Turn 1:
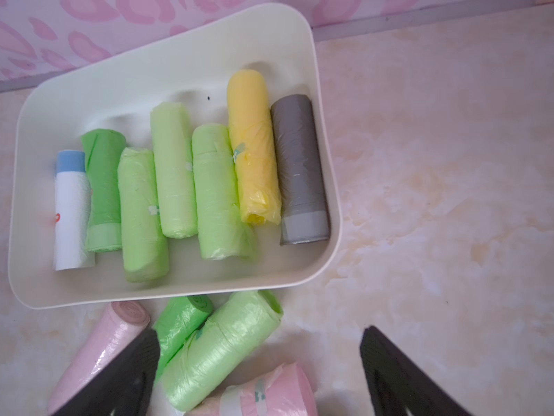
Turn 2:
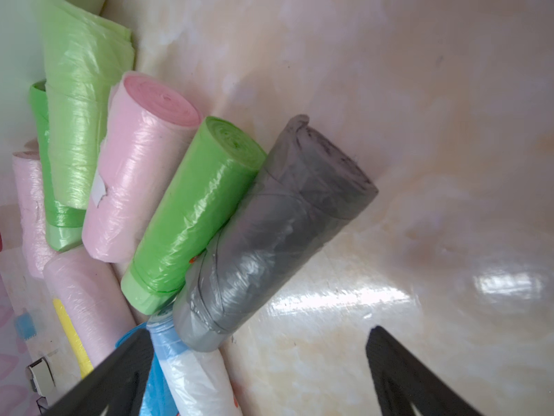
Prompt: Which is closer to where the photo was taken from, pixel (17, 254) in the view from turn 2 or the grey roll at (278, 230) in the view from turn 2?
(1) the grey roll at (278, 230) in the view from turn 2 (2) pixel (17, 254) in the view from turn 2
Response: 1

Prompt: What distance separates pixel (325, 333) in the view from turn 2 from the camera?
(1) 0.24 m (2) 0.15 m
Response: 2

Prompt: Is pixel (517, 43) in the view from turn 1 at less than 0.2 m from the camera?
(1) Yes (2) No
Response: 2

